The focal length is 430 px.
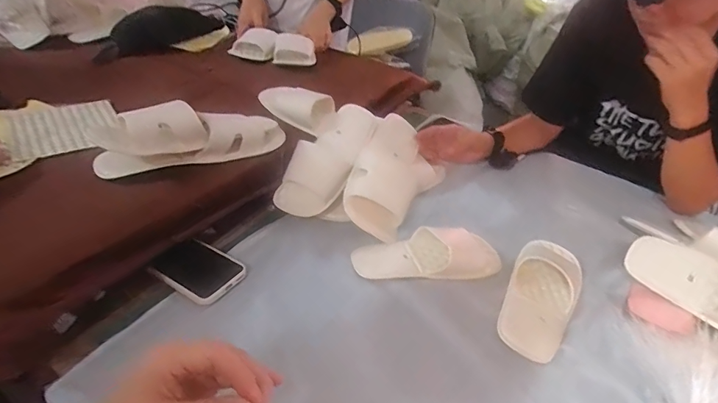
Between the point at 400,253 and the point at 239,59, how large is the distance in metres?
0.642

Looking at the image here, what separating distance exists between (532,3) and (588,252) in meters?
2.184

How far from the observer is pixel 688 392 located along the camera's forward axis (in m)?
0.504

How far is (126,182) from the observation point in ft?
2.039

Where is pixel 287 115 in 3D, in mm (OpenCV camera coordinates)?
(-134, -162, 799)

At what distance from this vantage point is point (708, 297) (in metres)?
0.617

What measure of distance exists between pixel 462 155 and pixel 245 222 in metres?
0.438

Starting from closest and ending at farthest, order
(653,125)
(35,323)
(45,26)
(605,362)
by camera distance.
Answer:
(35,323), (605,362), (653,125), (45,26)

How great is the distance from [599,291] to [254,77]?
33.16 inches

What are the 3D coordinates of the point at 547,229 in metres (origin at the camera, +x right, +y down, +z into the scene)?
(0.347, 0.052, 0.785)

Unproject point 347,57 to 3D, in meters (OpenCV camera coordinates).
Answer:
(-0.029, -0.367, 1.088)

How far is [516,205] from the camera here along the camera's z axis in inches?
32.63

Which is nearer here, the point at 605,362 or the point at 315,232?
the point at 605,362

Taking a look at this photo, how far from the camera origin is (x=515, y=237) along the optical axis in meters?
0.754

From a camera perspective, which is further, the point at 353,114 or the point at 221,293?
the point at 353,114

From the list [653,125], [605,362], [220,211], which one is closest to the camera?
[605,362]

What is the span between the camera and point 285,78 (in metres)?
1.058

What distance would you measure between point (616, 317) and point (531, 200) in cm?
28.5

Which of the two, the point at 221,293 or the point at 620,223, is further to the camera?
the point at 620,223

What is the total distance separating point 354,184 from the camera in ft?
2.223

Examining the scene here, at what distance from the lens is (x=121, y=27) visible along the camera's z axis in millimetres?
1089

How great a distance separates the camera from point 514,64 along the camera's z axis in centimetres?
256.8

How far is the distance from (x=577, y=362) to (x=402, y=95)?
25.82 inches
